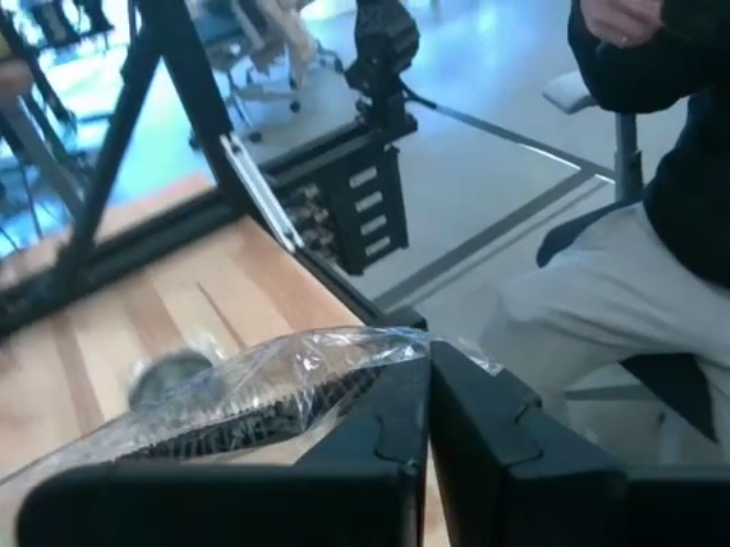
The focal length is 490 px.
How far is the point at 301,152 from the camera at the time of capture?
69.1 cm

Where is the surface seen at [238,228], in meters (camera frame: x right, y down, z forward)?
(-0.156, -0.055, 0.619)

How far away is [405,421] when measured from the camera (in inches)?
2.66

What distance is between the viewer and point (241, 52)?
267.3cm

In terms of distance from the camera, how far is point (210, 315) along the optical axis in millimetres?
510

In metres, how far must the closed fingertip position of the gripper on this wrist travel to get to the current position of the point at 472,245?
1.707

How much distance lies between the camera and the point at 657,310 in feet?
2.152

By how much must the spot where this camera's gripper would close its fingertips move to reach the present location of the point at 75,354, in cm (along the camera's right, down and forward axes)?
(-30.6, 6.2, 39.6)

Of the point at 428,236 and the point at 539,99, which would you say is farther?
the point at 539,99

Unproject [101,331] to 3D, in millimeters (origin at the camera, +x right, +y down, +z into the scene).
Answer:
(-274, 61, 524)

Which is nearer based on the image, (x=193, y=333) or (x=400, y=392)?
(x=400, y=392)

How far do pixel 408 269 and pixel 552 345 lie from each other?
3.450 feet

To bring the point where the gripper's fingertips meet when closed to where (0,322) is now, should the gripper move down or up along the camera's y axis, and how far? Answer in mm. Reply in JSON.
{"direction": "down", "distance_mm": 33}

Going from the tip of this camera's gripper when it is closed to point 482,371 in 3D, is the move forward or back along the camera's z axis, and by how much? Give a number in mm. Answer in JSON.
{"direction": "back", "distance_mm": 21}

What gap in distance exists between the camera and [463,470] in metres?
0.075

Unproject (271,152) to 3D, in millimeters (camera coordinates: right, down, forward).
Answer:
(-481, -627, 2585)

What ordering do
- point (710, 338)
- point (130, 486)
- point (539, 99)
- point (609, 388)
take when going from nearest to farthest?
point (130, 486), point (710, 338), point (609, 388), point (539, 99)

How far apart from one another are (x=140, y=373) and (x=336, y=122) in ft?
8.068

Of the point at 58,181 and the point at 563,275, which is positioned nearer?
the point at 563,275

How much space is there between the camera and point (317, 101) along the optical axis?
299.6cm

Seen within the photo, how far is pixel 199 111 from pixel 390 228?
1.095ft

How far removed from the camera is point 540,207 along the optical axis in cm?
186.9

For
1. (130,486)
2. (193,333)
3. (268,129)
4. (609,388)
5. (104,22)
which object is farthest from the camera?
(268,129)

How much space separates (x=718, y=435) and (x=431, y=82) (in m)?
2.703

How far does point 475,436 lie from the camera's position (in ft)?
0.223

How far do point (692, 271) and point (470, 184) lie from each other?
1.463 m

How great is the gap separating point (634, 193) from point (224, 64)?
2.343 metres
